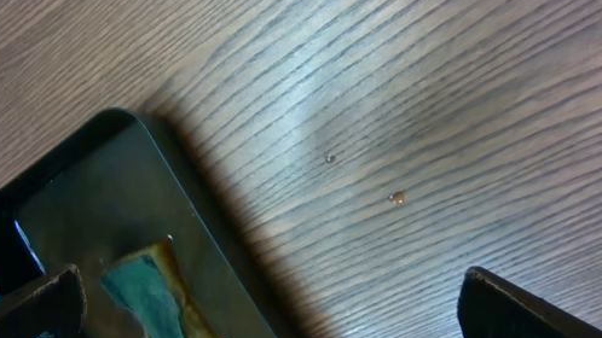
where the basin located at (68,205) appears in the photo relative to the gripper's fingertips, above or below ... Above.
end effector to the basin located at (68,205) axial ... 19 centimeters.
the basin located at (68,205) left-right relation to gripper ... Left.
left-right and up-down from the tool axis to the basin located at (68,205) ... Left by 16 centimeters; down by 10 centimeters.
